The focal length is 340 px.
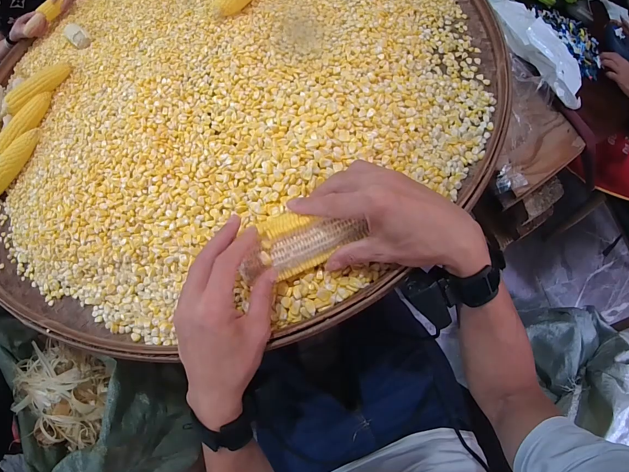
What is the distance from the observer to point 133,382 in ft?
1.808

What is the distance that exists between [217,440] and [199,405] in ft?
0.127

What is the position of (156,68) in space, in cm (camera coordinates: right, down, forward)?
(-26.9, -29.4, 49.0)

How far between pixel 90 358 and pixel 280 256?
1.989 ft

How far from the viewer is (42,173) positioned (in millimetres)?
450

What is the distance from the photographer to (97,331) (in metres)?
0.376

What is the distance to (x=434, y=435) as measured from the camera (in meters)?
0.403

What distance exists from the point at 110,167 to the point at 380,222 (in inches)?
16.14

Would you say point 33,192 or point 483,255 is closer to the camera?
point 483,255

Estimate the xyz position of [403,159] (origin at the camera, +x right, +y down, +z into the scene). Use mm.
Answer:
(114, -91, 404)

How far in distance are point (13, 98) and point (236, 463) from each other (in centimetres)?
77.3

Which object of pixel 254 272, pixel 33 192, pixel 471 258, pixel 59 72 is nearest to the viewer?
pixel 471 258

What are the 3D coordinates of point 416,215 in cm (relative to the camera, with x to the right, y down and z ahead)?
(8.7, -1.5, 27.7)

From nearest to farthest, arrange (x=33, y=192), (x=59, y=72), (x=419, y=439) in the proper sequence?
(x=419, y=439) → (x=33, y=192) → (x=59, y=72)

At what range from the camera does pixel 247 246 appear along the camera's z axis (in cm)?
29.8

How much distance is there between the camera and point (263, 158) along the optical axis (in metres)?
0.416

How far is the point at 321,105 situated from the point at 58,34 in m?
0.791

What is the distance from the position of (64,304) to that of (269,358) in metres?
0.376

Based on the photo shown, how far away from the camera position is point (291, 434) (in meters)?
0.456

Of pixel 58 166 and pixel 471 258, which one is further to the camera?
pixel 58 166

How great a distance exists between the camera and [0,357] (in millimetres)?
513

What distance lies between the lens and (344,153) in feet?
1.297

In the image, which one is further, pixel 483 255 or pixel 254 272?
pixel 254 272
